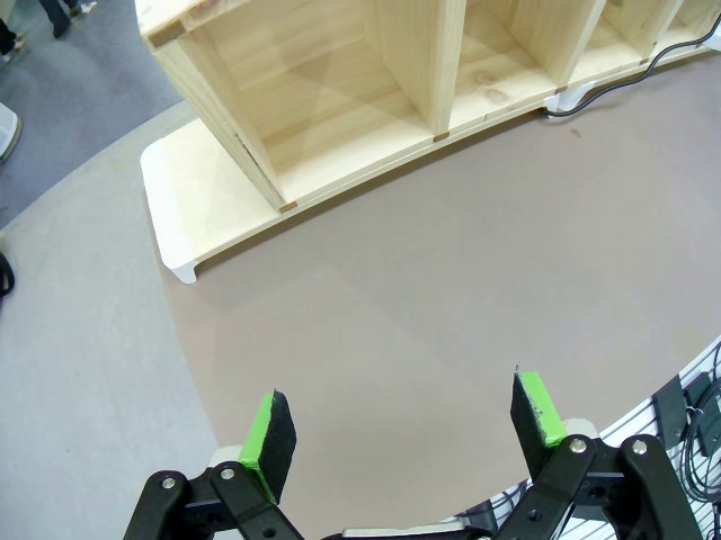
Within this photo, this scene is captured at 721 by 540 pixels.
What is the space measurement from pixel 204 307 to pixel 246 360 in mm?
89

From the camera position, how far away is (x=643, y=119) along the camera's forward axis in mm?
490

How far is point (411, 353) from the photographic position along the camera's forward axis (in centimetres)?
45.7

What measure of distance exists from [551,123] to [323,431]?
504 mm

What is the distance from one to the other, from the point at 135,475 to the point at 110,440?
6.65 inches

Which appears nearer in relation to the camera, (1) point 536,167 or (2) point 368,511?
(2) point 368,511

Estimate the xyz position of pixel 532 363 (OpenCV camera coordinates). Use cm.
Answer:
(20.0, 10.2, 43.9)

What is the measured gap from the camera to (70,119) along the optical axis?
1550 millimetres

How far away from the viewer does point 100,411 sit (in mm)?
1313

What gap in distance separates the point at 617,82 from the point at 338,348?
0.59 m

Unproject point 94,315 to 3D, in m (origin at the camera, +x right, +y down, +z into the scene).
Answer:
(-1.070, 0.159, 1.396)

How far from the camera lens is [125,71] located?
61.54 inches

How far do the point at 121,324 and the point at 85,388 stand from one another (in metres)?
0.33

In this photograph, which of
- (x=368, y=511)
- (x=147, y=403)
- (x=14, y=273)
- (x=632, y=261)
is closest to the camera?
(x=368, y=511)

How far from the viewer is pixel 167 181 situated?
0.48 m

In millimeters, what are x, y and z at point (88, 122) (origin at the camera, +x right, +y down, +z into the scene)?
(-1281, -727, 1527)

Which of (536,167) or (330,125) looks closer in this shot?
(330,125)

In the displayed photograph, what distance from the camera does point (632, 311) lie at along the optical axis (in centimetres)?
43.5

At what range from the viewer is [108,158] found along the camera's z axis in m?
1.54

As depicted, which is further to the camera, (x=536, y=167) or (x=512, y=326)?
(x=536, y=167)

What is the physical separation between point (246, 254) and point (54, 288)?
60.21 inches

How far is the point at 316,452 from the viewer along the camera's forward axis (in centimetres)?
44.2

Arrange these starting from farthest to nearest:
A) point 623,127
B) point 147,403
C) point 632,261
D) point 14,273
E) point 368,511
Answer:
point 14,273, point 147,403, point 623,127, point 632,261, point 368,511
